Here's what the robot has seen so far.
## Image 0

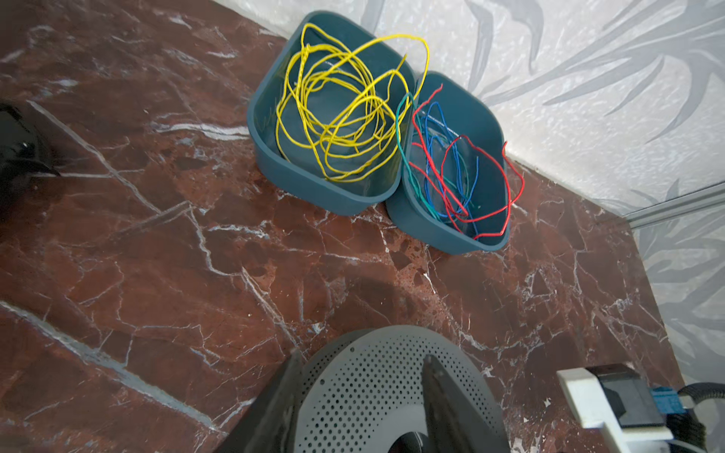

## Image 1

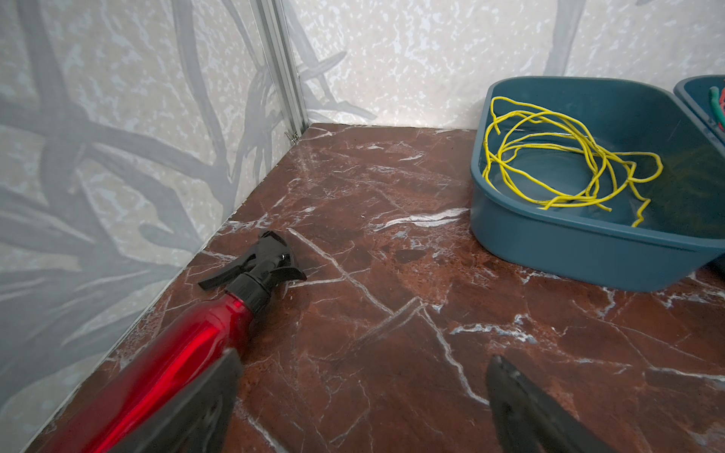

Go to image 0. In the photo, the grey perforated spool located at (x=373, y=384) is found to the right of the gripper.
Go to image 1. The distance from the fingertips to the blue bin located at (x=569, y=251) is 16.5 centimeters.
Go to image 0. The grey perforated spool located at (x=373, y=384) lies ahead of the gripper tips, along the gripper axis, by 6.1 centimeters.
